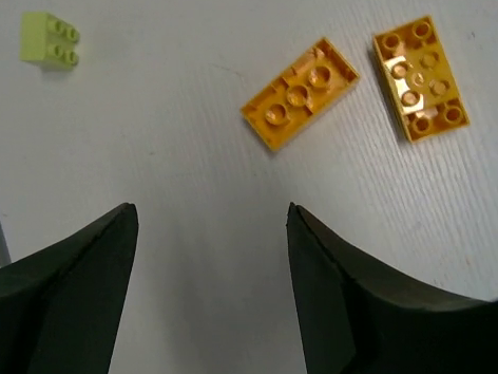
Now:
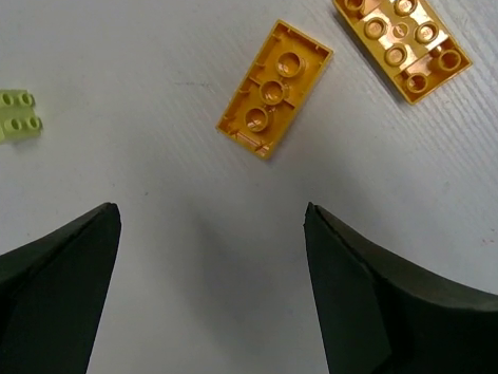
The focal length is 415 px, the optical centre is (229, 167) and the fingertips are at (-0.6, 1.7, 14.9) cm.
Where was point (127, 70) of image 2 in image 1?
[173, 39]
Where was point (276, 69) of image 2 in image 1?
[308, 77]
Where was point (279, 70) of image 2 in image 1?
[309, 78]
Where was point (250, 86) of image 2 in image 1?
[280, 85]
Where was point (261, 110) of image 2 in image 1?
[283, 108]
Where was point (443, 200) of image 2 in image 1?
[411, 236]
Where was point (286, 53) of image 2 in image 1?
[321, 66]
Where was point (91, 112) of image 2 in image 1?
[127, 65]
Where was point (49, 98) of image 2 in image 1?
[92, 41]
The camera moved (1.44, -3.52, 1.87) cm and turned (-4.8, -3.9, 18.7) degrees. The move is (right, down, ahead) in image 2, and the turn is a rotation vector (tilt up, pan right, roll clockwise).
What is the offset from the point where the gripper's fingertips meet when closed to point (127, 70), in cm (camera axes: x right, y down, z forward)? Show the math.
Match in image 1: (173, 39)
Lens distortion: small
With the camera's turn undone = (173, 39) rotated by (4.8, 3.9, -18.7) degrees = (156, 23)
Shift in y = 23 - 70 = -47 px
Pixels from centre = 23 - 167 = -144 px
Depth = (focal length * move down - pixels from centre * move ahead) / shift = (415 * (-3.52) - (-144) * 1.87) / (-47) = (-1460.8 - (-269.28)) / (-47) = -1191.52 / (-47) = 25.4 cm
Right of the camera = (x - centre x) * depth / focal length = (127 - 229) * 25.4 / 415 = -6.2 cm
Down from the camera = (y - centre y) * depth / focal length = (70 - 167) * 25.4 / 415 = -5.9 cm
From the fingertips = (right, down, depth) - fingertips = (-6.2, -5.9, 25.4) - (-0.6, 1.7, 14.9) = (-5.6, -7.6, 10.5) cm
Would closing now pinch that exact spot? no
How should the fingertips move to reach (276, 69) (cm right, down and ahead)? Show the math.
Match in image 1: (308, 77)
Lens distortion: small
With the camera's turn undone = (308, 77) rotated by (4.8, 3.9, -18.7) degrees = (299, 13)
Shift in y = 13 - 69 = -56 px
Pixels from centre = 13 - 167 = -154 px
Depth = (focal length * move down - pixels from centre * move ahead) / shift = (415 * (-3.52) - (-154) * 1.87) / (-56) = (-1460.8 - (-287.98)) / (-56) = -1172.82 / (-56) = 20.9 cm
Right of the camera = (x - centre x) * depth / focal length = (276 - 229) * 20.9 / 415 = 2.4 cm
Down from the camera = (y - centre y) * depth / focal length = (69 - 167) * 20.9 / 415 = -4.9 cm
From the fingertips = (right, down, depth) - fingertips = (2.4, -4.9, 20.9) - (-0.6, 1.7, 14.9) = (3.0, -6.6, 6.0) cm
Would closing now pinch that exact spot? no
